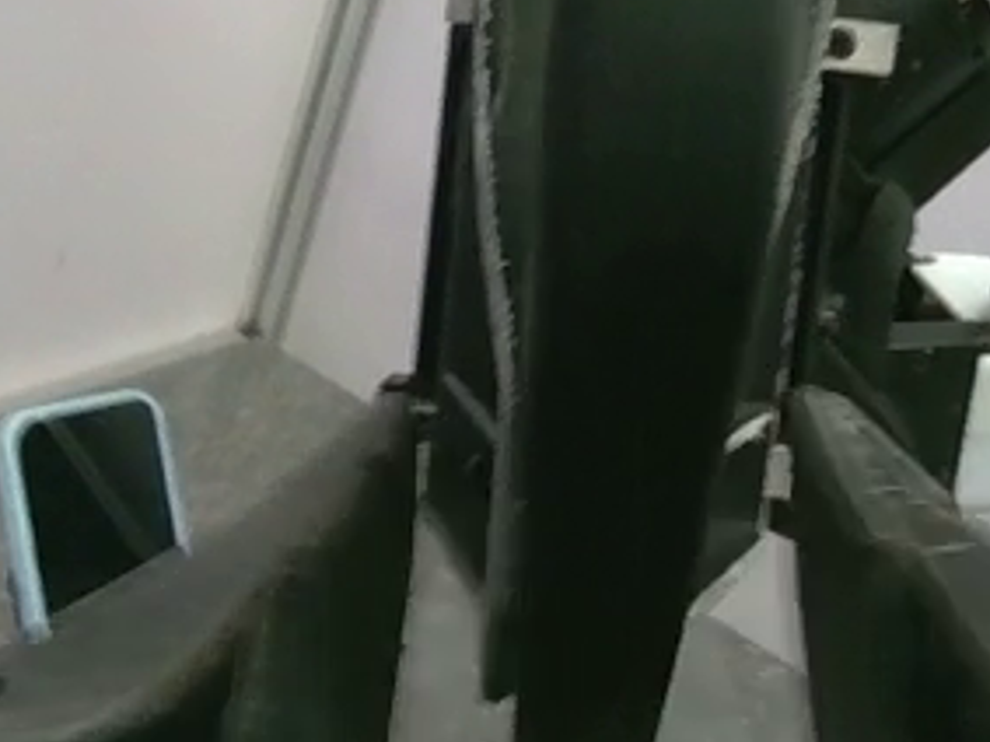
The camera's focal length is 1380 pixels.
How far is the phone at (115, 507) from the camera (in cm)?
59.1
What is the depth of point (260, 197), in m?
1.05
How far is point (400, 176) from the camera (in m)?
1.04
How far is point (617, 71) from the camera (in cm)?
7.8
